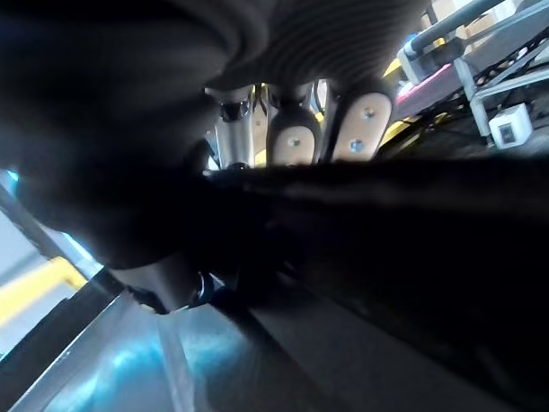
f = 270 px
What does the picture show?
A dark, blurry close-up of robot hand or gripper parts, with a shiny grey surface below and a cluttered workspace with metal framing behind.

Could you estimate how far the housing located at (412,260) is from the camera? Reply in plain English.
The housing located at (412,260) sits 5.1 cm from the camera.

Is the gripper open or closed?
Hard to tell; it's mostly in shadow

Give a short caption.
Dark mechanical fingers in a cluttered workspace

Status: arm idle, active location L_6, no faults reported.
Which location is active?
The active location is L_6.

